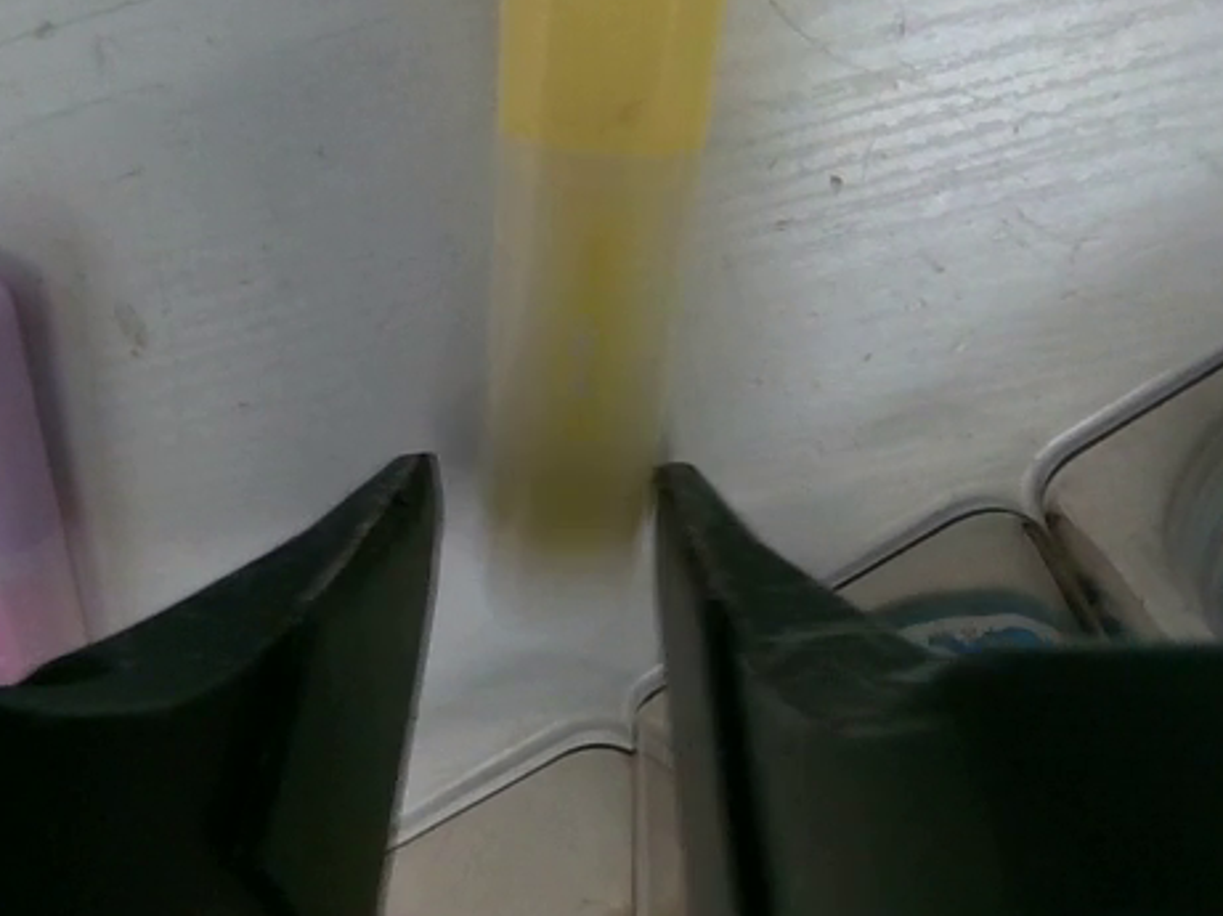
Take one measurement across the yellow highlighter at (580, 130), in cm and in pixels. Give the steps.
Real size ≈ 2.5 cm
Edges: (498, 126), (702, 138)
Size in pixels = sqrt((702 - 498)^2 + (138 - 126)^2) = 204 px
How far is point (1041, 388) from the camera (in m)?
0.145
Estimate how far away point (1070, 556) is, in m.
0.157
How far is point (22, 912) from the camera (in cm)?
4.8
